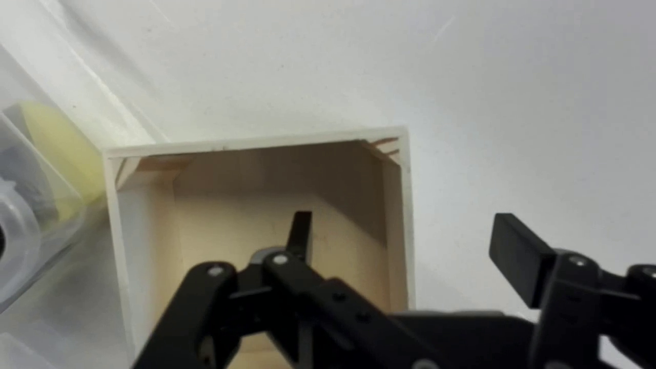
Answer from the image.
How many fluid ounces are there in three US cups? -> 24 fluid ounces
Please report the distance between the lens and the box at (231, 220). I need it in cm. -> 22.6
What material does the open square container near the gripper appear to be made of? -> Apparently wood
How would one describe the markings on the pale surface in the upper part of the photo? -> The surface is mostly plain, with a few faint scratches or streaks.
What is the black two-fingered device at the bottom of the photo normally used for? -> It is normally used for grasping and holding objects.
